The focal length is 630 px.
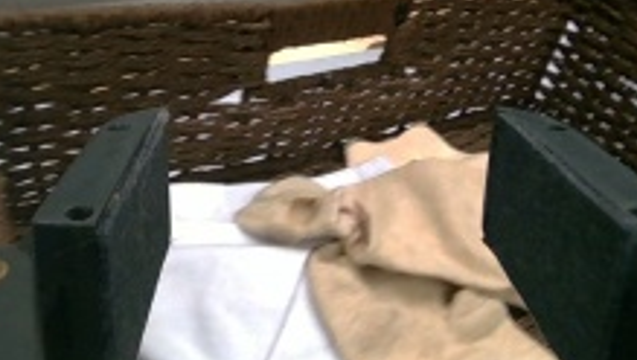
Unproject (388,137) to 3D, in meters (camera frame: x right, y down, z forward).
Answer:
(0.045, -0.028, 0.414)

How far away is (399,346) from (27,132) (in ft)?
0.64

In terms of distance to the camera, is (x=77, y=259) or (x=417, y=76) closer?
(x=77, y=259)

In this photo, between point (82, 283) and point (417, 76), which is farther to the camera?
point (417, 76)

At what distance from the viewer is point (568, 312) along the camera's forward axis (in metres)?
0.09

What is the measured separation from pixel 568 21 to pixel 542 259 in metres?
0.39

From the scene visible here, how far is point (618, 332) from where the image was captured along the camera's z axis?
0.253ft

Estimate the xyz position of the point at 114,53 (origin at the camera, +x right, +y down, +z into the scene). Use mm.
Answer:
(-94, -58, 279)

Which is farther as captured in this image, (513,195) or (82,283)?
(513,195)

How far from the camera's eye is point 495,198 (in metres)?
0.10

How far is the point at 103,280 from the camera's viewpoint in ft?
0.23

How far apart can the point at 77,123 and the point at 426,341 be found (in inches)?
7.52

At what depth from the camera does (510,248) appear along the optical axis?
0.10 m

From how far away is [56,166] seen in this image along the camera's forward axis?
30.3 centimetres

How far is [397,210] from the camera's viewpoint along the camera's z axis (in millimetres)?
343

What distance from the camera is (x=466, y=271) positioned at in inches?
12.48

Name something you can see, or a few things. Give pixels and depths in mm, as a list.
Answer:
- white sock (239, 312): 277 mm
- tan sock (431, 274): 305 mm

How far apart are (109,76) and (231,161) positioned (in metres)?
0.10
